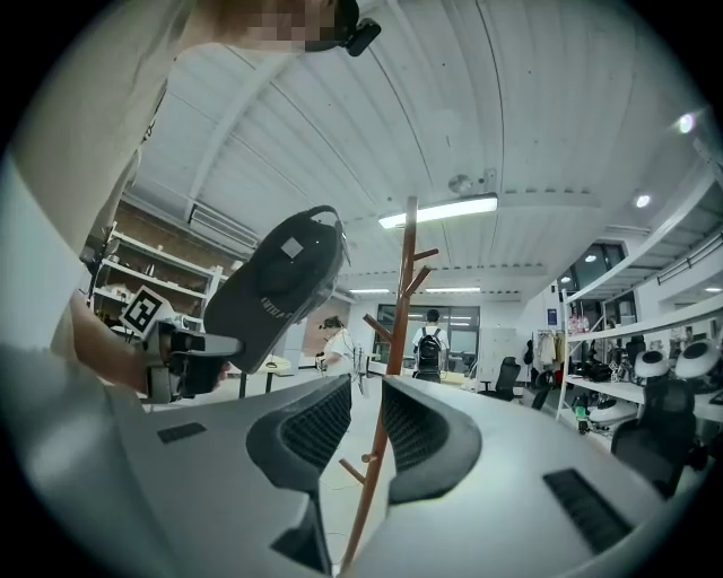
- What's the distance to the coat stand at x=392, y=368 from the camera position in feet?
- 1.2 ft
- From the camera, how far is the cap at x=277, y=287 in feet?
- 0.9 ft
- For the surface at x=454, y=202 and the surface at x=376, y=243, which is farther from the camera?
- the surface at x=376, y=243
